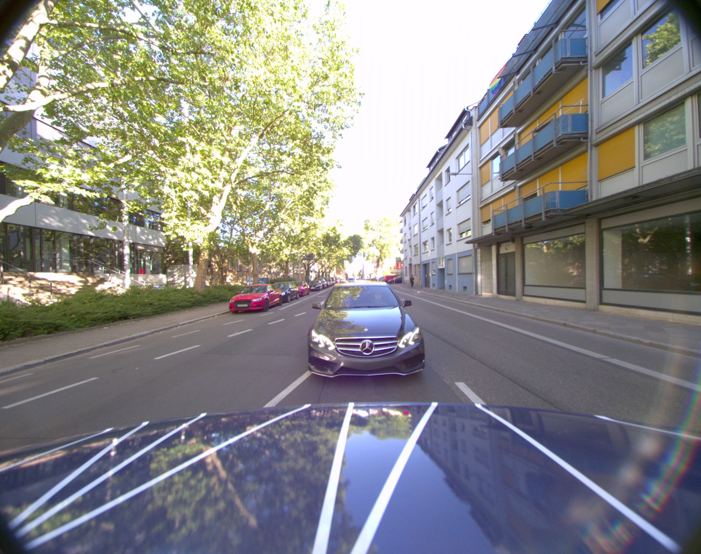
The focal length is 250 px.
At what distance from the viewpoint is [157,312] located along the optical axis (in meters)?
10.8

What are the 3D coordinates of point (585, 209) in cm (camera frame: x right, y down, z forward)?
(780, -235, 824)

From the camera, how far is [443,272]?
85.5ft

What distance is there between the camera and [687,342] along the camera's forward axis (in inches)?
214

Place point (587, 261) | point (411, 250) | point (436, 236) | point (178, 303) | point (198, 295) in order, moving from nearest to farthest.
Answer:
1. point (587, 261)
2. point (178, 303)
3. point (198, 295)
4. point (436, 236)
5. point (411, 250)

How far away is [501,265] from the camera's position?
48.1 ft

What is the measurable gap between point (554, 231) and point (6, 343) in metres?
18.5

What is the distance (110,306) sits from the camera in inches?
362

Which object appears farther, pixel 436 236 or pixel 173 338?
pixel 436 236

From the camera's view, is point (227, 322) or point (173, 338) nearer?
point (173, 338)

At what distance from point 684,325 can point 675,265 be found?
1013 cm

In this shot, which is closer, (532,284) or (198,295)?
(532,284)

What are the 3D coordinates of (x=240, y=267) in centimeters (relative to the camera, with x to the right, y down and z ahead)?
(-2370, -259, 5226)

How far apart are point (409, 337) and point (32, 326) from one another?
9877mm

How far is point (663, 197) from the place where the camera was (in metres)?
6.74

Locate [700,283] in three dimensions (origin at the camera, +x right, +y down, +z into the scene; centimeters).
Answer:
(2050, 23, 1447)

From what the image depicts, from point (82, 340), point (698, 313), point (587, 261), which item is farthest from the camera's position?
point (587, 261)

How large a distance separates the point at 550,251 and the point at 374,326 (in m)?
13.5

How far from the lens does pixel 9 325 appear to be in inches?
247

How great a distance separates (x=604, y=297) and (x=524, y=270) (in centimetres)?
409

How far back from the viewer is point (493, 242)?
50.5 ft

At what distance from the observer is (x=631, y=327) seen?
7029 millimetres

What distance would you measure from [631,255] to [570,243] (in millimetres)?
4186
